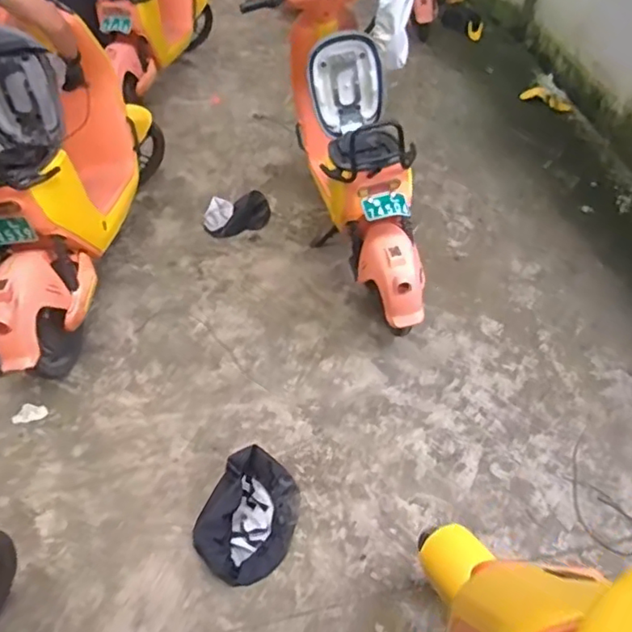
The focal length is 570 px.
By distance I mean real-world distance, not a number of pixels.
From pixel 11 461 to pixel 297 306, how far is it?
42.89 inches

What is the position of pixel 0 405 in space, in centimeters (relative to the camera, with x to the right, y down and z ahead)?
(-101.8, 28.8, 184.8)

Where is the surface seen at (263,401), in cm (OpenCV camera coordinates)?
(-17.2, 28.1, 189.1)

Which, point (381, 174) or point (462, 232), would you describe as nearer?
point (381, 174)

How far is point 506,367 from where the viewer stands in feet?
6.81

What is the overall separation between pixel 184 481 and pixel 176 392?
33.8cm

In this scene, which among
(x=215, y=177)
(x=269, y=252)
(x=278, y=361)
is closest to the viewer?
(x=278, y=361)

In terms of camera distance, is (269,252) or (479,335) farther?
(269,252)

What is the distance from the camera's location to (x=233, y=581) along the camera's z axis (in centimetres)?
143.2

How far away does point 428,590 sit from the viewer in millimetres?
1457

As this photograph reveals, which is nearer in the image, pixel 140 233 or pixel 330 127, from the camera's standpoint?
pixel 330 127

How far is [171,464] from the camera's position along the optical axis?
1707mm

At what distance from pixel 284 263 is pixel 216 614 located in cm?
142.2

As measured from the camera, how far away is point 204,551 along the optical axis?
1.47 m

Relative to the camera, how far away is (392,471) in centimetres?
172.8

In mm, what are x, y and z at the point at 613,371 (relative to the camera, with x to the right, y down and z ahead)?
(1083, 201, 2085)

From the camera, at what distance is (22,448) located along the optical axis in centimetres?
172.1

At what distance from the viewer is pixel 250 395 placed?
1898mm

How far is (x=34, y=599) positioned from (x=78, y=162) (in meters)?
1.43

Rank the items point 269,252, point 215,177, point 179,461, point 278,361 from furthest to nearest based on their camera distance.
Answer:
point 215,177 → point 269,252 → point 278,361 → point 179,461

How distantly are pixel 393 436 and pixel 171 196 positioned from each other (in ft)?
5.12

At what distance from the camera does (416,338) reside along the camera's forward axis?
2156mm

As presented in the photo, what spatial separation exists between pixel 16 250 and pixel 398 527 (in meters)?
1.39
